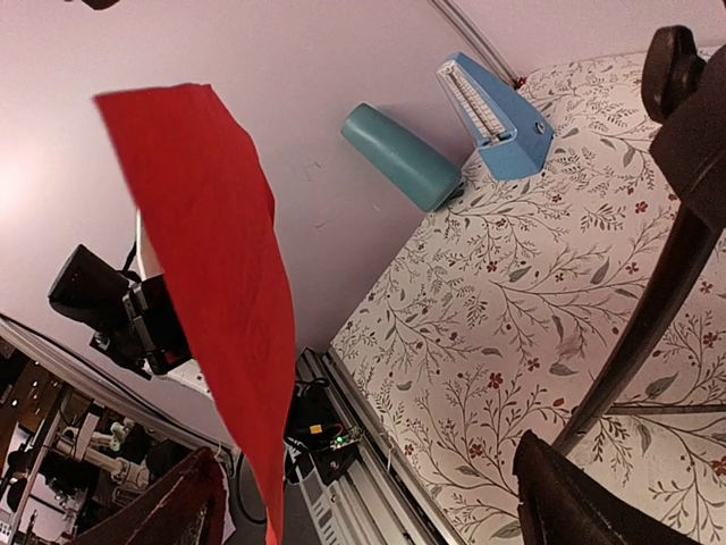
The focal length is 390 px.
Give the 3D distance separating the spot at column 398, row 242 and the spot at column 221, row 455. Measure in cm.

58.0 centimetres

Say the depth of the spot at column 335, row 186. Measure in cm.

69.5 centimetres

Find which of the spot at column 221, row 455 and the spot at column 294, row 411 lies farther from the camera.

The spot at column 221, row 455

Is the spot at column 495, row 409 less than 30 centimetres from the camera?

No

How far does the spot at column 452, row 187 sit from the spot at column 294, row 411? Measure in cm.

42.5 centimetres

